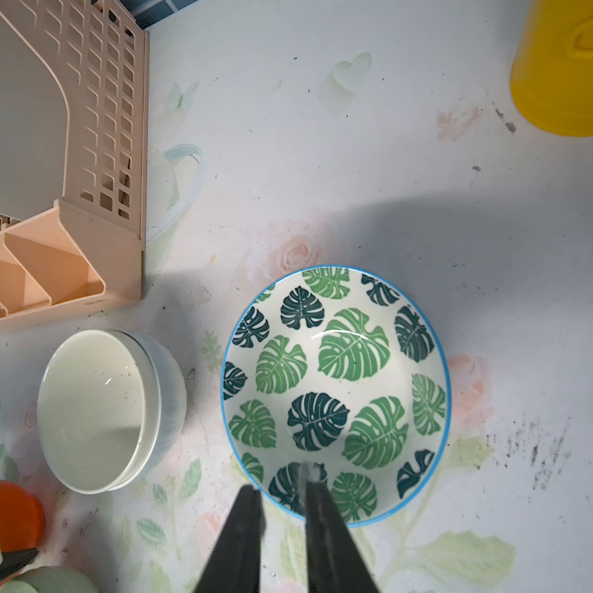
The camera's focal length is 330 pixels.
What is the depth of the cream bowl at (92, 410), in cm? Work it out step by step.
Actual span ≈ 12.2 cm
Opposite edges: (37, 411), (186, 411)
Span in pixels = 186 − 37 = 149 px
Depth = focal length × actual span ÷ span in pixels = 330 × 12.2 ÷ 149 = 27.0 cm
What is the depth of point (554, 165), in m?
0.220
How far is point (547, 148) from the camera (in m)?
0.223
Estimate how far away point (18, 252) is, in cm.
32.7
